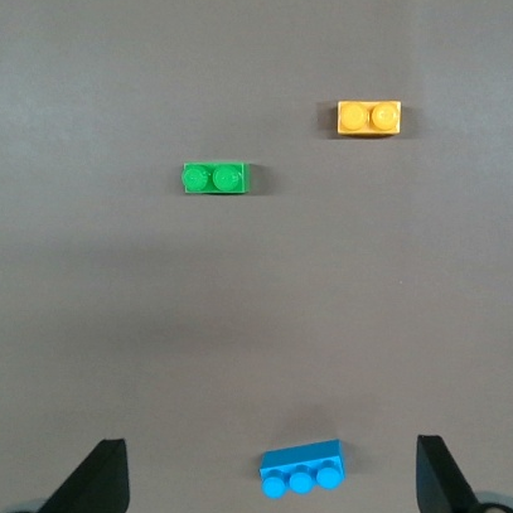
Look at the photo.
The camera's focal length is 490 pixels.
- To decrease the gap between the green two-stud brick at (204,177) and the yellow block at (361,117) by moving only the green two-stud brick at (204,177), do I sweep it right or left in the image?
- right
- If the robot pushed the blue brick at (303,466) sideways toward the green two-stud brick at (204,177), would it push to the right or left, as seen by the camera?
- left
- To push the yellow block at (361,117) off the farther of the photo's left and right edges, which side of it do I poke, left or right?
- right
